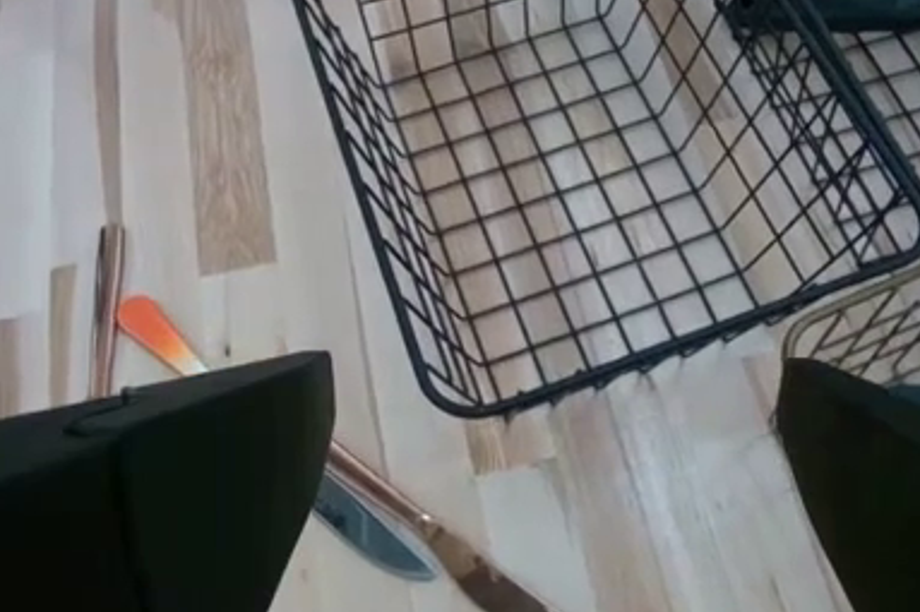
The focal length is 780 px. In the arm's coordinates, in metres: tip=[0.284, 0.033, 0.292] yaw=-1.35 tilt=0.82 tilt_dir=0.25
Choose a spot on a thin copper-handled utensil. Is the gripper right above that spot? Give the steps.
Thin copper-handled utensil: at (488, 586)
Spot straight below the gripper: (528, 573)
Error right in the picture ≈ -0.020 m
Error up in the picture ≈ -0.006 m
Picture right, in the arm's axes = (cos(yaw), sin(yaw)) = (cos(-1.35), sin(-1.35)) = (0.219, -0.976)
Picture up, in the arm's axes = (-sin(yaw), cos(yaw)) = (0.976, 0.219)
Move = error right × picture right + error up × picture up = -0.020 × (0.219, -0.976) + (-0.006) × (0.976, 0.219) = (-0.010, 0.018) m
Goal = tip + move = (0.284, 0.033) + (-0.010, 0.018) = (0.274, 0.051) m
Distance to move = √((-0.010)² + 0.018²) = 0.021 m
Lined up (within 0.02 m)? 0.021 ≥ 0.02, so no
